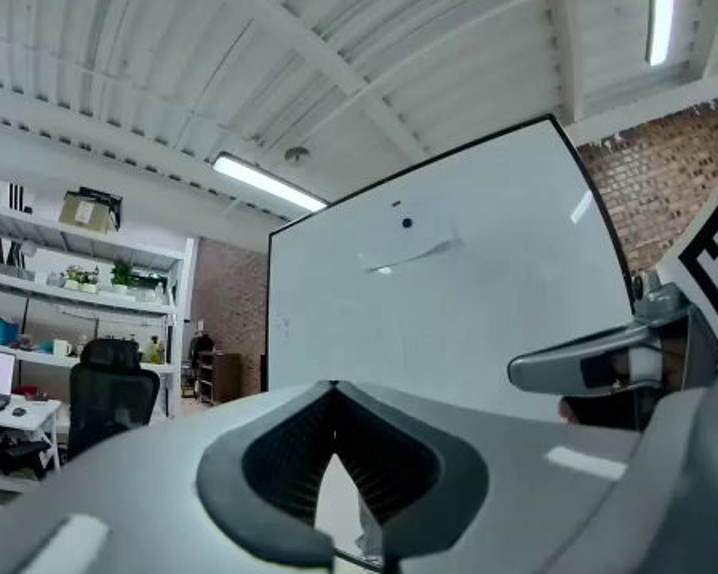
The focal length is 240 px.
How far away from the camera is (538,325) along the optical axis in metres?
0.508

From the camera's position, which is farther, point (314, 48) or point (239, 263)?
point (239, 263)

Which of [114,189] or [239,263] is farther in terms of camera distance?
[239,263]

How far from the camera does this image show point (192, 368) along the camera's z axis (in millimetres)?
4687

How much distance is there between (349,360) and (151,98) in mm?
2198

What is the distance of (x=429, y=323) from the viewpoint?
650 mm

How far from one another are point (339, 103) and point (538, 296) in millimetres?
1837

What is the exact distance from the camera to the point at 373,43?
43.22 inches

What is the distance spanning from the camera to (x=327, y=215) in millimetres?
913

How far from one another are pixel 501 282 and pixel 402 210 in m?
0.363

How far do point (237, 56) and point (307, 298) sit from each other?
1.612 metres

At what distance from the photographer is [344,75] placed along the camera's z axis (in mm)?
1173

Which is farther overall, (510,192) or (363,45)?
(363,45)

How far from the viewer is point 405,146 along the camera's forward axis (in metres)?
1.905

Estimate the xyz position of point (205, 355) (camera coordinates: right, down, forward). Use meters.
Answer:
(-3.020, 1.444, 4.198)

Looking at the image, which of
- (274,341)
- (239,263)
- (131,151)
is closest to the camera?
(274,341)

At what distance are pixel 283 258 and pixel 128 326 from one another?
6.894 ft

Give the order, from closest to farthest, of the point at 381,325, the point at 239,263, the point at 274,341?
the point at 381,325 < the point at 274,341 < the point at 239,263

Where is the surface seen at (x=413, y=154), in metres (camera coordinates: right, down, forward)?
(0.525, -1.211, 2.016)

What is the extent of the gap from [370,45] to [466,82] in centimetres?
80.6

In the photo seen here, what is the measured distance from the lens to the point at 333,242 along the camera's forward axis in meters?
0.875

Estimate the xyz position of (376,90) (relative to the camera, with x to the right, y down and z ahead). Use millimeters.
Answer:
(167, -1453, 1460)

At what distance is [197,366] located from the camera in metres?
4.578
